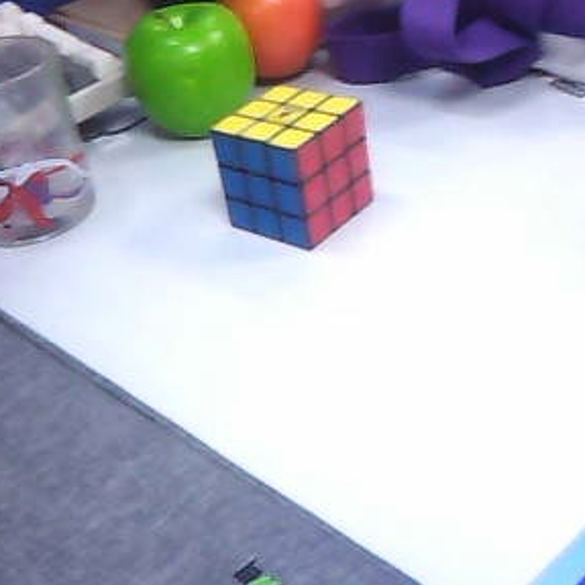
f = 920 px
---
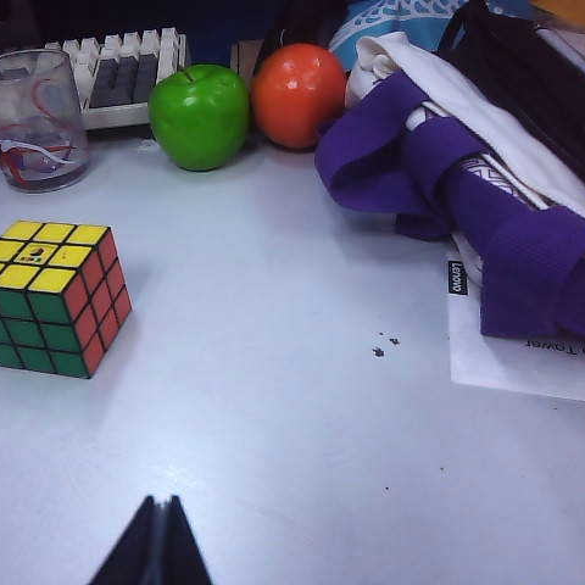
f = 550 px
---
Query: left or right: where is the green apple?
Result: left
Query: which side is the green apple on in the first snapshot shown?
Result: left
